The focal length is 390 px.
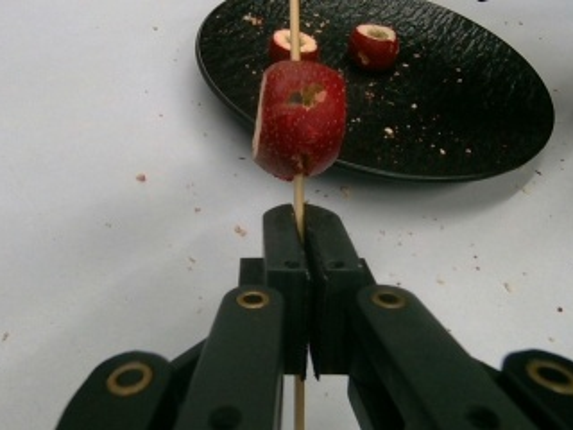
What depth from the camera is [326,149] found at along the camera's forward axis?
0.083m

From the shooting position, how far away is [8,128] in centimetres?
18.5

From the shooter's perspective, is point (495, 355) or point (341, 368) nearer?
point (341, 368)

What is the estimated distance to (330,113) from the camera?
0.080 m

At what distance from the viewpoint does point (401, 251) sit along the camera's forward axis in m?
0.175

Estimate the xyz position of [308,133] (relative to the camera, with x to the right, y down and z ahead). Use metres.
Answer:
(0.004, -0.016, 0.079)

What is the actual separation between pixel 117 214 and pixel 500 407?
15.3 centimetres

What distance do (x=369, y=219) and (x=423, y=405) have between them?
13.9 cm

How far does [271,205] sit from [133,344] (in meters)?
0.084

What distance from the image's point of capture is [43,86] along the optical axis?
0.682ft

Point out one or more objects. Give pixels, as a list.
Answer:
- thin wooden skewer (299, 190)

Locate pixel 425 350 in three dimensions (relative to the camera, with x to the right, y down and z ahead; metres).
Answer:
(0.020, 0.020, 0.059)

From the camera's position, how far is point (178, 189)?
0.177 meters

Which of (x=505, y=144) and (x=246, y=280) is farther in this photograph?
(x=505, y=144)

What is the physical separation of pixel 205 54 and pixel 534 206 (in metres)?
0.191

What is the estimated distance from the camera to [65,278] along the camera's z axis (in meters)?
0.141

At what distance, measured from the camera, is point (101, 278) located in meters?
0.144
